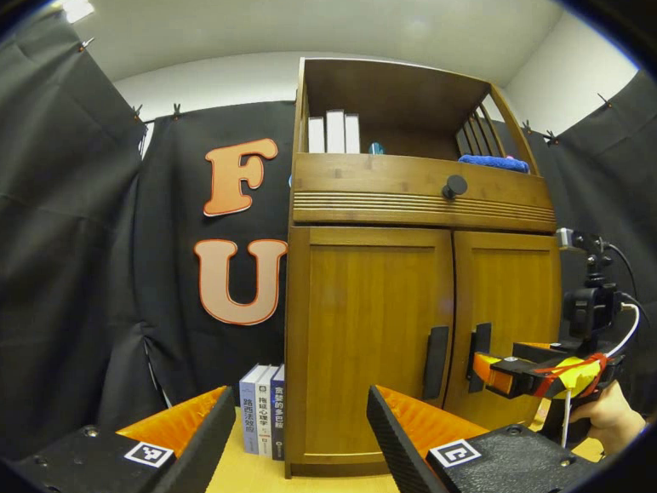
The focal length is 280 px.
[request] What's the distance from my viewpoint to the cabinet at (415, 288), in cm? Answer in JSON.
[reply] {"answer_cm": 43.3}
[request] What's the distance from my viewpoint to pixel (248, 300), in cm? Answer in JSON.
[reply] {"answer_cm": 85.5}
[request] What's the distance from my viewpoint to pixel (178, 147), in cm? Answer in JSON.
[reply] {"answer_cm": 95.7}
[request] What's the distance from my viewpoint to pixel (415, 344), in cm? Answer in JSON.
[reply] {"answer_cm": 41.5}
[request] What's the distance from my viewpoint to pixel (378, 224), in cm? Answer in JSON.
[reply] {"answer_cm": 45.3}
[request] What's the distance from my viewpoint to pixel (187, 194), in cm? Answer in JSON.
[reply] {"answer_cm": 90.5}
